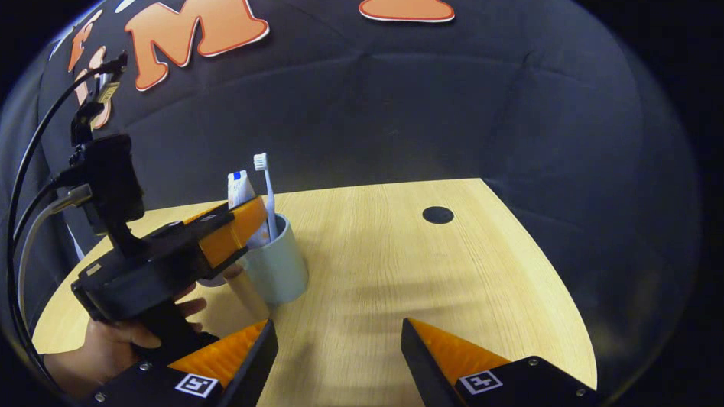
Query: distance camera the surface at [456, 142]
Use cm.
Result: About 44.9 cm from the camera.
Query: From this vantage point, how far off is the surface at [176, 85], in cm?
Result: The depth is 35.3 cm.
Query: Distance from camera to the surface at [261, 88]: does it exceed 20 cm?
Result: yes
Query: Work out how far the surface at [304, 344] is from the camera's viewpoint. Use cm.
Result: It's 21.4 cm away.
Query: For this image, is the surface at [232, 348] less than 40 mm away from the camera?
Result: no
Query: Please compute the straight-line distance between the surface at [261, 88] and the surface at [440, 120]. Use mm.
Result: It comes to 337 mm.
